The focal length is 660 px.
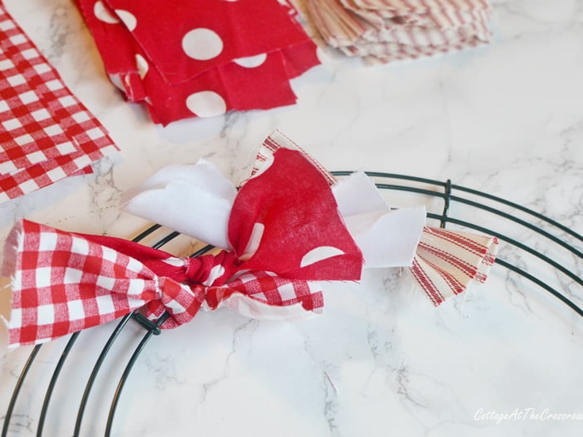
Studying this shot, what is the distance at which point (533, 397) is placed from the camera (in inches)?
19.9

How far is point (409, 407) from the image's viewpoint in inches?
19.5

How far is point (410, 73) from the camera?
2.43 ft

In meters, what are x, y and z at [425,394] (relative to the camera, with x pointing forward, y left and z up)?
(0.50, -0.10, -0.13)

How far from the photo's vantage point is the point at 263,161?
0.53m

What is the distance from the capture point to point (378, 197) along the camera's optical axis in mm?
504

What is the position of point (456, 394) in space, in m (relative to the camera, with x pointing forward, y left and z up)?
(0.50, -0.13, -0.13)

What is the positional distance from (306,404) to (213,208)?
161 mm

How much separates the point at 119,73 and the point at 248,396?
357 mm

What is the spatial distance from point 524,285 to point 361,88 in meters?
0.28

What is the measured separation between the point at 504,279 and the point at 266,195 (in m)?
0.22

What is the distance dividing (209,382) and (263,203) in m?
0.14

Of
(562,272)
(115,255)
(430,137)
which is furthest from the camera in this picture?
(430,137)

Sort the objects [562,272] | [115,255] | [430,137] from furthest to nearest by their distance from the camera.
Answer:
1. [430,137]
2. [562,272]
3. [115,255]

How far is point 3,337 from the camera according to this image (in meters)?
0.50

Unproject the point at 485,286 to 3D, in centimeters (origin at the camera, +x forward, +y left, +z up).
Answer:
(56, -16, -6)

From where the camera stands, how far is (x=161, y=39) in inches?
26.1

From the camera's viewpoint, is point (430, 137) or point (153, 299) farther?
point (430, 137)

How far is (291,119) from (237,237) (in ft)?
0.69

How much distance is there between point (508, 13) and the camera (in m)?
0.82

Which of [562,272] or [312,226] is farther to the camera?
[562,272]

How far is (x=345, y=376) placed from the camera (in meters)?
0.50

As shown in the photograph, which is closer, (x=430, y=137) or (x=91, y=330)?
(x=91, y=330)
